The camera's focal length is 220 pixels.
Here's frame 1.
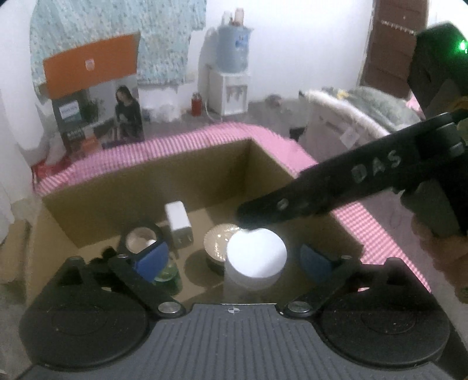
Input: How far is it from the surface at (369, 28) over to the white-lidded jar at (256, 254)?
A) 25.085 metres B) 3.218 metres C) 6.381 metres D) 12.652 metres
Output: B)
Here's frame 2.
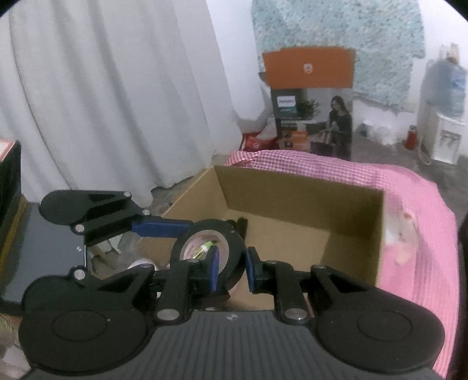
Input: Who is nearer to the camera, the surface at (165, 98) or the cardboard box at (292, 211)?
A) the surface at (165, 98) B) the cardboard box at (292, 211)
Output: B)
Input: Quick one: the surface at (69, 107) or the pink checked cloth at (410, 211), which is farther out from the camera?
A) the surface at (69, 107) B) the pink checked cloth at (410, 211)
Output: A)
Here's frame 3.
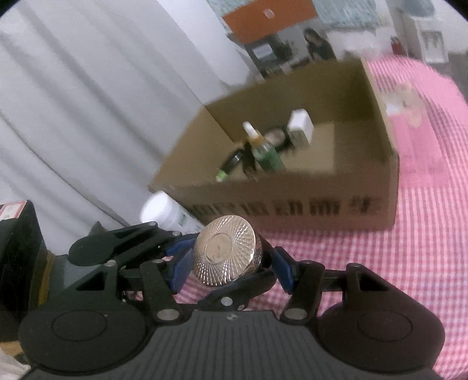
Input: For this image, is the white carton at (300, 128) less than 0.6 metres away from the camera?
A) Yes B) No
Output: A)
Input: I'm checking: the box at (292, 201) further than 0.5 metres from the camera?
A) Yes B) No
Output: B)
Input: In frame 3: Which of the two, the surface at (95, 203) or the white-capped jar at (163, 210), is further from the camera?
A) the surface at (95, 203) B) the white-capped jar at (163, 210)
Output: A)
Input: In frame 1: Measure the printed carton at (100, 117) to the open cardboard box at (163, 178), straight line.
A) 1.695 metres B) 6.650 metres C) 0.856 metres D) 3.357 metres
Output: C)
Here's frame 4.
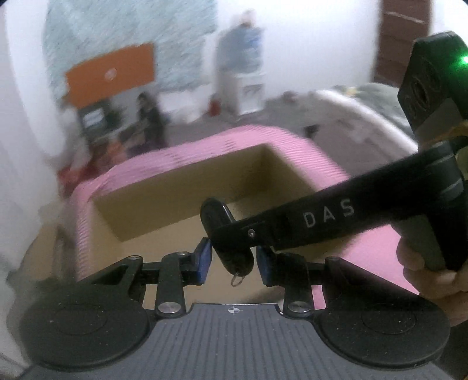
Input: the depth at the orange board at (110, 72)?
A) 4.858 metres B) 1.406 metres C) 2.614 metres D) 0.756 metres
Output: D)
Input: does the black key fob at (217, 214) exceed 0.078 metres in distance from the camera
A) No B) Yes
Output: B)
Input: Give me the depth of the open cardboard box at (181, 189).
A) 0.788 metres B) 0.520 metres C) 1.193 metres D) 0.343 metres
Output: D)
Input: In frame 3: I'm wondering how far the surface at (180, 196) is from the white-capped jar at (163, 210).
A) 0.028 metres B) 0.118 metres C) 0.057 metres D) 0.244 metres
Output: A)
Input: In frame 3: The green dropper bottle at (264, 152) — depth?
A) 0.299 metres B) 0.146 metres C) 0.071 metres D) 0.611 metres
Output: A)
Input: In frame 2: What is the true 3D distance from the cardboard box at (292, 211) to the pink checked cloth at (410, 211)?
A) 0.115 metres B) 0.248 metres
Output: B)
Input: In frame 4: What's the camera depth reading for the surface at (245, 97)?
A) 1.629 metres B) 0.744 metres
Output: A)
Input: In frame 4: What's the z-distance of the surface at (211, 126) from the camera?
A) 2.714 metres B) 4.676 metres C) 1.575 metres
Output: C)
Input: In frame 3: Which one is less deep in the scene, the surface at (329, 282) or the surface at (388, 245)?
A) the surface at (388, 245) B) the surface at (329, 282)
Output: B)
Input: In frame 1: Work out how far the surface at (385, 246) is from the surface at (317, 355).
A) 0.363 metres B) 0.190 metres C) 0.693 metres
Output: A)
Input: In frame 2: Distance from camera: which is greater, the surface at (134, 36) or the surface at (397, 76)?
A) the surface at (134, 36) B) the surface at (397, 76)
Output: B)
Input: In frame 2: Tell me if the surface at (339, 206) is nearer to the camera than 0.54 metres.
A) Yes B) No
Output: A)
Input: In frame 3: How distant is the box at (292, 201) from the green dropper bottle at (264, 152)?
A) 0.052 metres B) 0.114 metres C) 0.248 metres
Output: B)
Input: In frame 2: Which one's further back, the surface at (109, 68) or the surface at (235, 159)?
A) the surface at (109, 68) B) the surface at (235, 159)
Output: A)
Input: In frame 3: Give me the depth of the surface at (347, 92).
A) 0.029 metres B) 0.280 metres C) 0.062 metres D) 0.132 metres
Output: B)
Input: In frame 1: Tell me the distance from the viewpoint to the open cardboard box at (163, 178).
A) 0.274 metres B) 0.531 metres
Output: A)
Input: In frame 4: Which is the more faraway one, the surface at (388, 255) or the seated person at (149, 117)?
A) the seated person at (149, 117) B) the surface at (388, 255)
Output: A)
